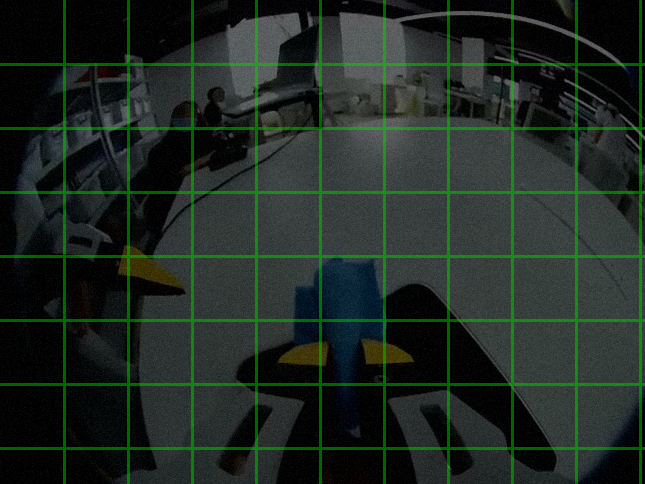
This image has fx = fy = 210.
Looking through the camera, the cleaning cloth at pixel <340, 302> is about 4.7 inches away.
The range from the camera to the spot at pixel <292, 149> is 16.2 inches.
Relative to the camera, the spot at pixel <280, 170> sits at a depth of 13.5 inches.
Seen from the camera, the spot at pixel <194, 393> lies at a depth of 4.2 inches.
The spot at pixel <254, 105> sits 20.2 inches from the camera.
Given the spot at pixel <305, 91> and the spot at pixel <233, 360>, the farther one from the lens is the spot at pixel <305, 91>.
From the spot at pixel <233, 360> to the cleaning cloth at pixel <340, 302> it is 3.7 inches.
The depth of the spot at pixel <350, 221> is 8.8 inches.
